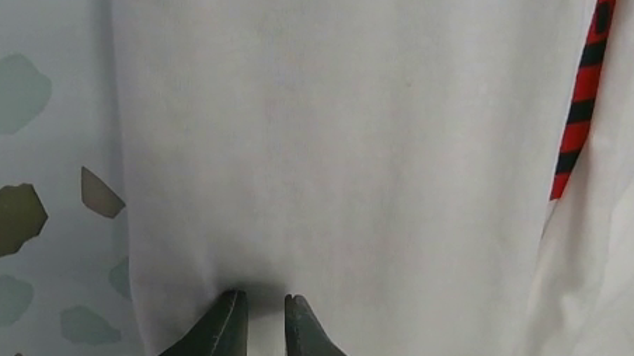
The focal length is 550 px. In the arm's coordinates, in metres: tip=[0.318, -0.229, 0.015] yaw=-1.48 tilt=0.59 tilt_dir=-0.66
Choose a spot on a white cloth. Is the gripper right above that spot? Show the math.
White cloth: at (348, 46)
Spot straight below the gripper: (258, 296)
Gap right in the image ≈ 0.024 m
Gap up in the image ≈ 0.065 m
Image right, in the arm's axes = (cos(yaw), sin(yaw)) = (cos(-1.48), sin(-1.48)) = (0.091, -0.996)
Image up, in the arm's axes = (-sin(yaw), cos(yaw)) = (0.996, 0.091)
Move = gap right · image right + gap up · image up = 0.024 · (0.091, -0.996) + 0.065 · (0.996, 0.091) = (0.067, -0.018) m
Target = tip + move = (0.318, -0.229) + (0.067, -0.018) = (0.385, -0.247) m
Distance to move = √(0.067² + (-0.018)²) = 0.069 m
Lined up (within 0.02 m)? 0.069 ≥ 0.02, so no
